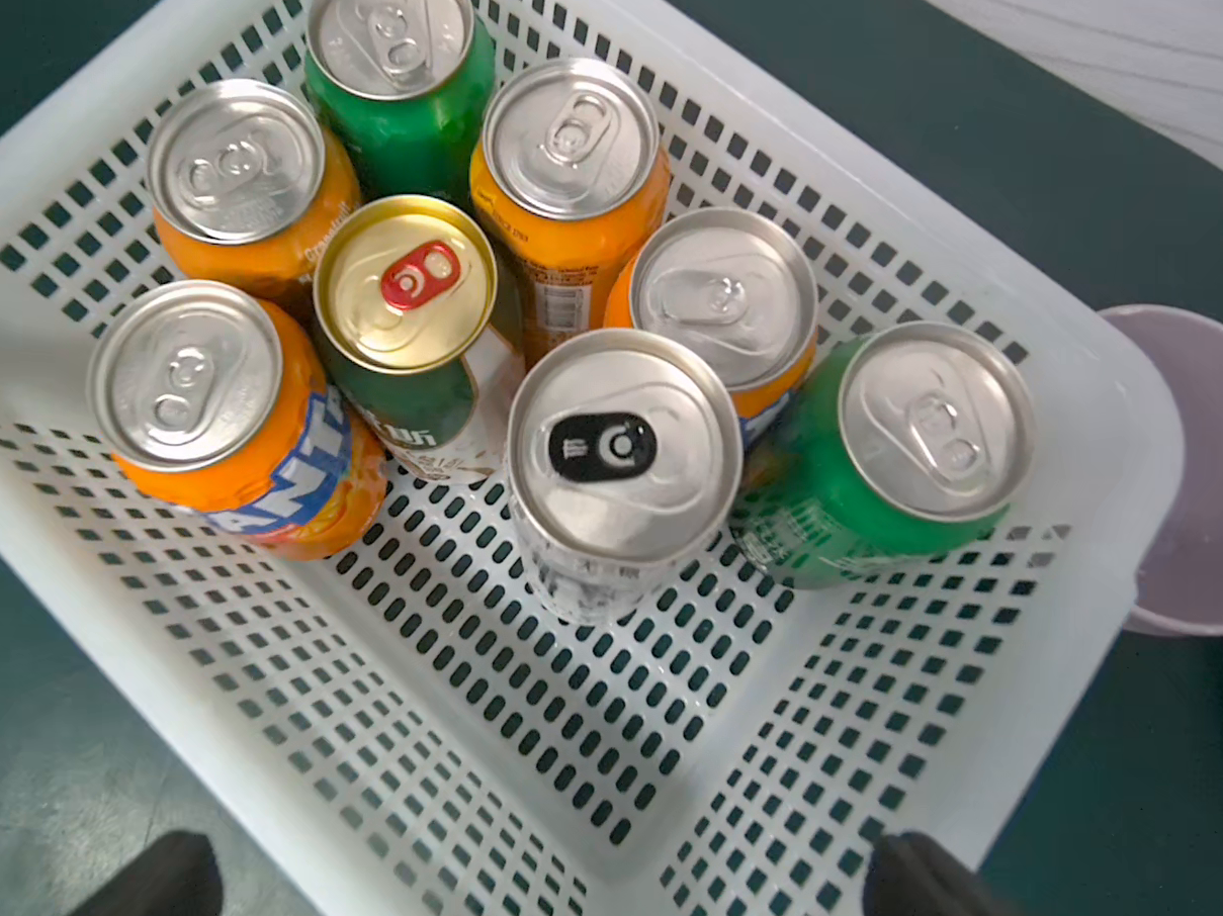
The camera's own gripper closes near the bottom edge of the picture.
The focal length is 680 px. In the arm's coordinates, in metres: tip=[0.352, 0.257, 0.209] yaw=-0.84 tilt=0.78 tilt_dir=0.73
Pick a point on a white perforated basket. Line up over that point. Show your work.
White perforated basket: at (579, 820)
Where the gripper would land: (525, 778)
Gap right in the picture ≈ 0.022 m
Gap up in the picture ≈ -0.014 m
Picture right, in the arm's axes = (cos(yaw), sin(yaw)) = (cos(-0.84), sin(-0.84)) = (0.667, -0.745)
Picture up, in the arm's axes = (-sin(yaw), cos(yaw)) = (0.745, 0.667)
Move = gap right × picture right + gap up × picture up = 0.022 × (0.667, -0.745) + (-0.014) × (0.745, 0.667) = (0.004, -0.026) m
New position = tip + move = (0.352, 0.257) + (0.004, -0.026) = (0.356, 0.231) m
Distance to move = √(0.004² + (-0.026)²) = 0.026 m
Lined up before the move (within 0.02 m)? 0.026 ≥ 0.02, so no
